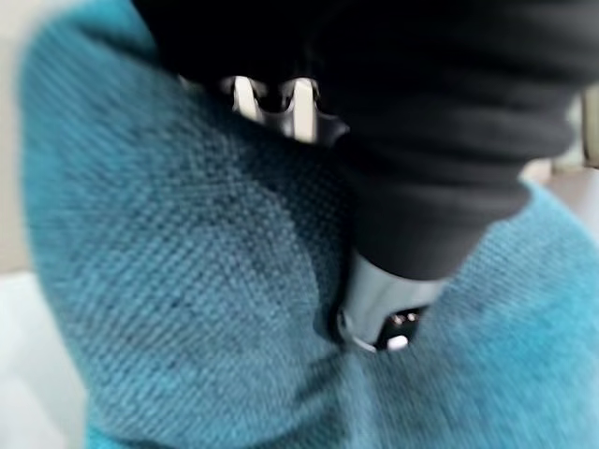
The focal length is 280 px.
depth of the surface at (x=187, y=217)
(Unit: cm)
Maybe 7.3 centimeters.
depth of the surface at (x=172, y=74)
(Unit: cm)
Maybe 7.3 centimeters.
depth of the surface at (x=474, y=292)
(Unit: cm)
Maybe 9.1 centimeters.
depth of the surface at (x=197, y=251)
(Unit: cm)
Maybe 7.3 centimeters.
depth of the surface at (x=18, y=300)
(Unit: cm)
Maybe 13.8 centimeters.
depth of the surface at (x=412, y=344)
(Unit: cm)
Maybe 9.2 centimeters.
